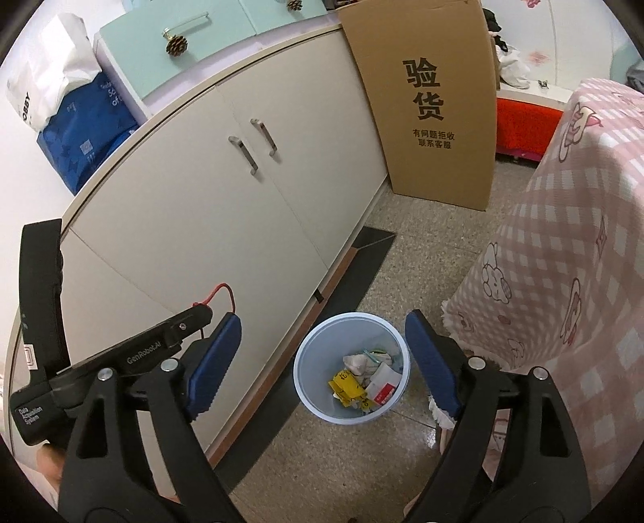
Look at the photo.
How do the spot at pixel (397, 195) and the tall cardboard box at (435, 105) compare, which is closer to the camera? Tell me briefly.
Answer:
Should be the tall cardboard box at (435, 105).
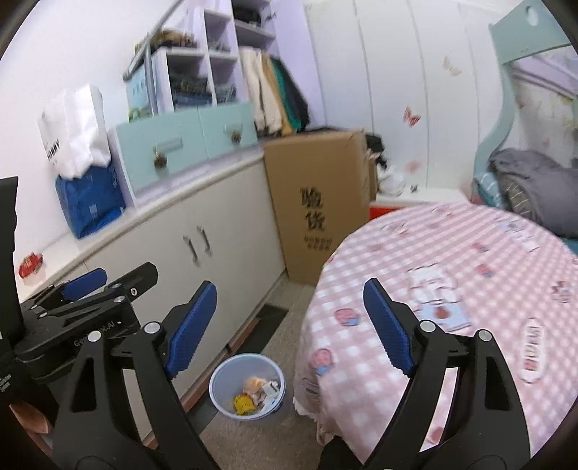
How do the spot at pixel (324, 149) and the pink checked cloth at (452, 289) compare, which is closer to the camera? Tell me briefly.
Answer:
Should be the pink checked cloth at (452, 289).
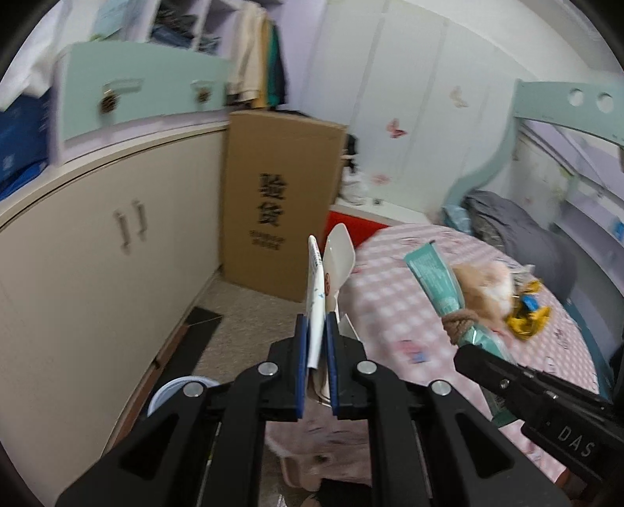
How do the white carton at (318, 288) and the pink checked tabletop at (394, 280) compare, which is closer to the camera? Tell me briefly.
Answer:
Should be the white carton.
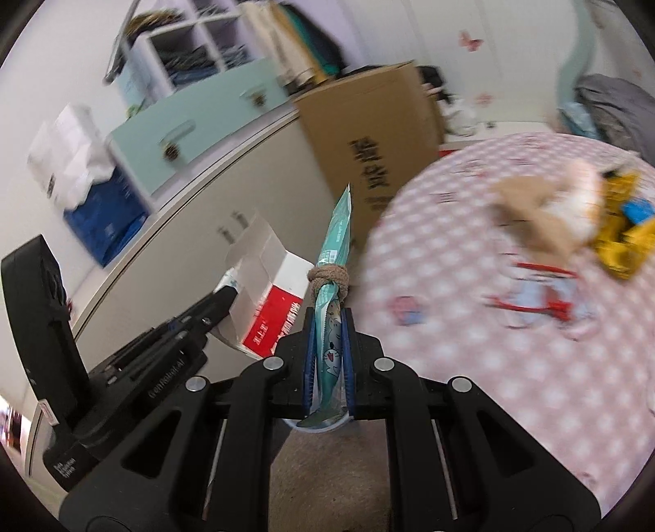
How do the spot at pixel (321, 191) and the teal wrapper at (337, 228) compare, which is closer to the camera? Tell me briefly.
Answer:
Should be the teal wrapper at (337, 228).
